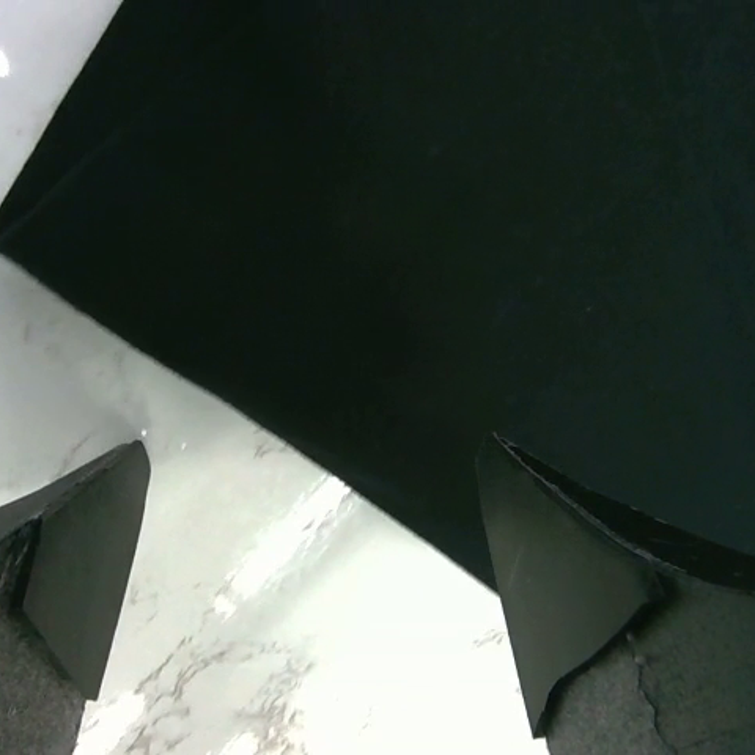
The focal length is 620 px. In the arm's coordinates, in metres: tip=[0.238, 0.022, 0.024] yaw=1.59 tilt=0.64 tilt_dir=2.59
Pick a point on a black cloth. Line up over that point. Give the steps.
Black cloth: pixel (417, 228)
Going straight down, the gripper lands at: (287, 432)
Offset right in the image ≈ 0.035 m
Offset up in the image ≈ 0.051 m
Image right, in the arm's axes = (cos(yaw), sin(yaw)) = (cos(1.59), sin(1.59)) = (-0.019, 1.000)
Image up, in the arm's axes = (-sin(yaw), cos(yaw)) = (-1.000, -0.019)
Move = offset right × image right + offset up × image up = 0.035 × (-0.019, 1.000) + 0.051 × (-1.000, -0.019) = (-0.052, 0.034) m
Target = tip + move = (0.238, 0.022) + (-0.052, 0.034) = (0.186, 0.056) m
Length of the move = √((-0.052)² + 0.034²) = 0.062 m
Lined up before the move (within 0.02 m)? 0.062 ≥ 0.02, so no
